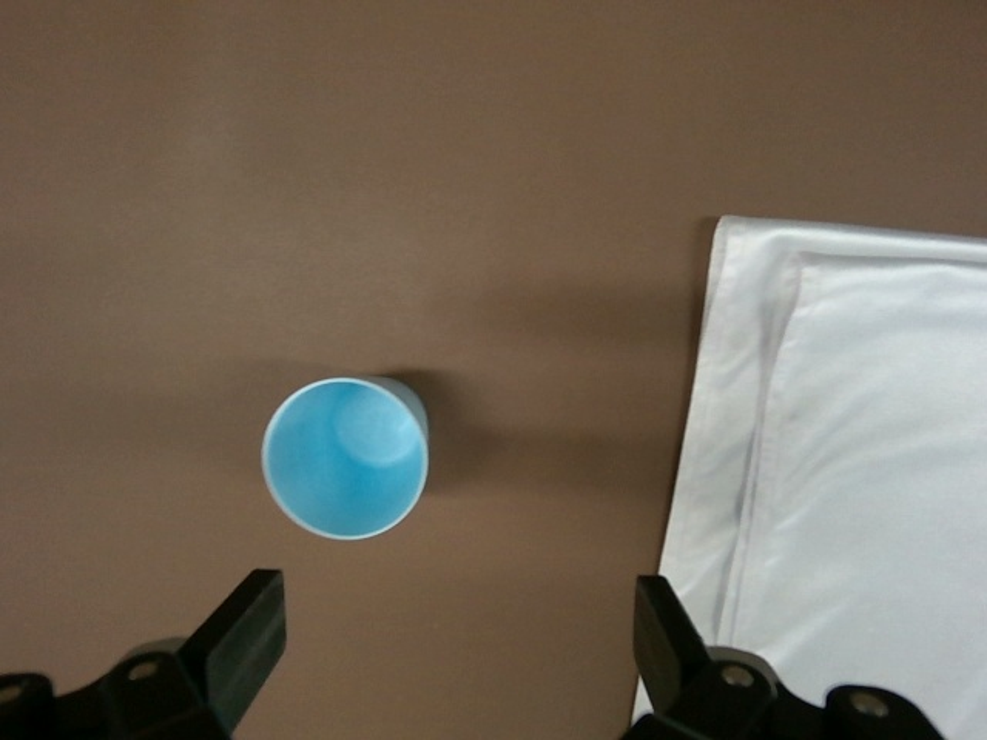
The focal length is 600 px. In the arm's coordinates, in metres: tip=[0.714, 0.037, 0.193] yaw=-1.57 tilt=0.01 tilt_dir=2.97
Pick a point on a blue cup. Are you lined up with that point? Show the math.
Blue cup: at (344, 455)
Going straight down, the gripper lands at: (482, 448)
Error right in the image ≈ -0.081 m
Error up in the image ≈ -0.001 m
Image right, in the arm's axes = (cos(yaw), sin(yaw)) = (cos(-1.57), sin(-1.57)) = (0.001, -1.000)
Image up, in the arm's axes = (-sin(yaw), cos(yaw)) = (1.000, 0.001)
Move = error right · image right + error up · image up = -0.081 · (0.001, -1.000) + (-0.001) · (1.000, 0.001) = (-0.001, 0.081) m
New position = tip + move = (0.714, 0.037) + (-0.001, 0.081) = (0.713, 0.118) m
Distance to move = √((-0.001)² + 0.081²) = 0.081 m
Lined up (within 0.02 m)? 0.081 ≥ 0.02, so no
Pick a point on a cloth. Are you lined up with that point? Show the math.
Cloth: at (824, 554)
Going straight down, the gripper lands at: (482, 448)
Error right in the image ≈ 0.208 m
Error up in the image ≈ -0.072 m
Image right, in the arm's axes = (cos(yaw), sin(yaw)) = (cos(-1.57), sin(-1.57)) = (0.001, -1.000)
Image up, in the arm's axes = (-sin(yaw), cos(yaw)) = (1.000, 0.001)
Move = error right · image right + error up · image up = 0.208 · (0.001, -1.000) + (-0.072) · (1.000, 0.001) = (-0.072, -0.208) m
New position = tip + move = (0.714, 0.037) + (-0.072, -0.208) = (0.642, -0.171) m
Distance to move = √((-0.072)² + (-0.208)²) = 0.220 m
Lined up (within 0.02 m)? 0.220 ≥ 0.02, so no
